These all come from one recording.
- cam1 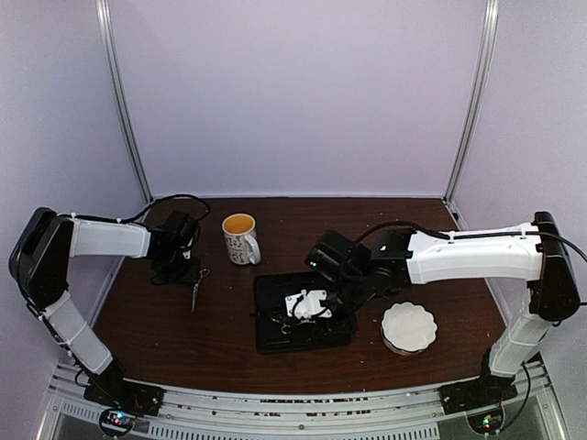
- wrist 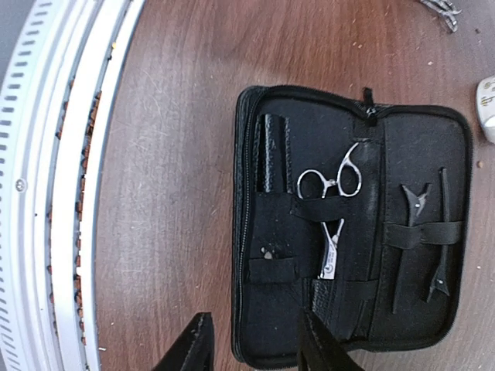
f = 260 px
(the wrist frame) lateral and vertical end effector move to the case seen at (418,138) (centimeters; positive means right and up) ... [13.8, 4.6]
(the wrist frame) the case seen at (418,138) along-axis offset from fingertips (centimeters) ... 12.6
